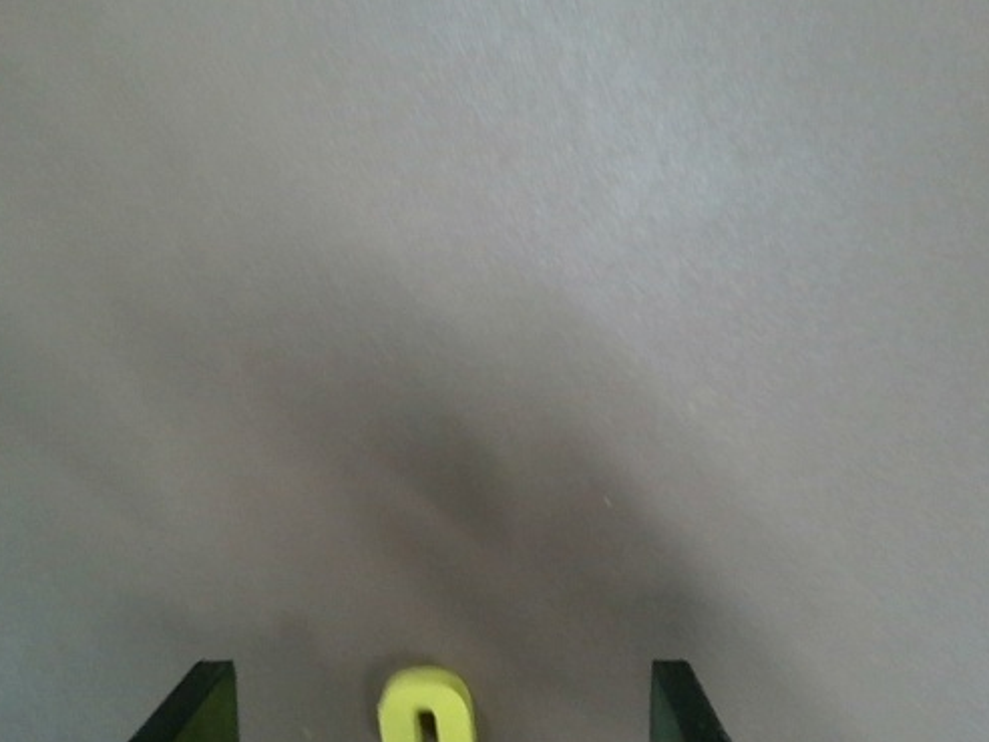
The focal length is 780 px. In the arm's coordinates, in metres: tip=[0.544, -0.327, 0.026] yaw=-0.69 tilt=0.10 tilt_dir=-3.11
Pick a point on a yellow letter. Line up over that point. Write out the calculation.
Yellow letter: at (417, 690)
Where the gripper would land: (462, 610)
Error right in the image ~ -0.012 m
Error up in the image ~ -0.020 m
Image right, in the arm's axes = (cos(yaw), sin(yaw)) = (cos(-0.69), sin(-0.69)) = (0.771, -0.637)
Image up, in the arm's axes = (-sin(yaw), cos(yaw)) = (0.637, 0.771)
Move = error right * image right + error up * image up = -0.012 * (0.771, -0.637) + (-0.020) * (0.637, 0.771) = (-0.022, -0.008) m
Target = tip + move = (0.544, -0.327) + (-0.022, -0.008) = (0.522, -0.335) m
Distance to move = sqrt((-0.022)**2 + (-0.008)**2) = 0.023 m
Lined up before moving (within 0.02 m)? 0.023 >= 0.02, so no
